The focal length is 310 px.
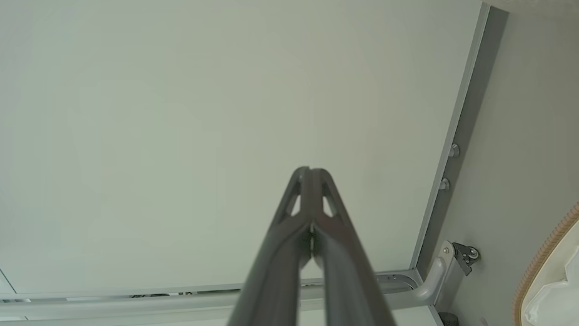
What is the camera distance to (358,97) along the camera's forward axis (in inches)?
26.07

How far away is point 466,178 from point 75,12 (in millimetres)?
927

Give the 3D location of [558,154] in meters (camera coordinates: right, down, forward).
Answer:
(0.472, -0.015, 0.507)

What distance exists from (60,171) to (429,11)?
0.86 metres

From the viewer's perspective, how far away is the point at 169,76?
24.10 inches

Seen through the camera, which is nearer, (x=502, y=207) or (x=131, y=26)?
(x=131, y=26)

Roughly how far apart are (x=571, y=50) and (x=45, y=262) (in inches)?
49.67

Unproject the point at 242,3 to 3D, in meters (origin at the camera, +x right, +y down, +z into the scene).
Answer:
(-0.086, -0.296, 0.559)

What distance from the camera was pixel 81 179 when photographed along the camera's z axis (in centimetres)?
70.9

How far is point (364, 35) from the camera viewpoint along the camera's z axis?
0.60 metres

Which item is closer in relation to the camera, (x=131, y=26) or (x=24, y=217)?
(x=131, y=26)

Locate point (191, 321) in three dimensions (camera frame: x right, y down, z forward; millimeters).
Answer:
(-249, 402, 797)

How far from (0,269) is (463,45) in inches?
50.23

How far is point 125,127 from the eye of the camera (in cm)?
65.5

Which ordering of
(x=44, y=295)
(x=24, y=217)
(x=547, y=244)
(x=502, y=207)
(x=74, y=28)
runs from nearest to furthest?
(x=547, y=244)
(x=74, y=28)
(x=502, y=207)
(x=24, y=217)
(x=44, y=295)

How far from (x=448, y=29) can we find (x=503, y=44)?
0.14 meters

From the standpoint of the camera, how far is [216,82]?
0.63 m

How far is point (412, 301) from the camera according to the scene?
82.3 cm

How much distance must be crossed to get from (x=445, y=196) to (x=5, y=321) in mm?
1217

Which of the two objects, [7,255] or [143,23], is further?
[7,255]

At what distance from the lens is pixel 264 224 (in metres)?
0.83

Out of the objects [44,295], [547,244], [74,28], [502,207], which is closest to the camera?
[547,244]

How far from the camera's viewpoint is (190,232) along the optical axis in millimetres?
815
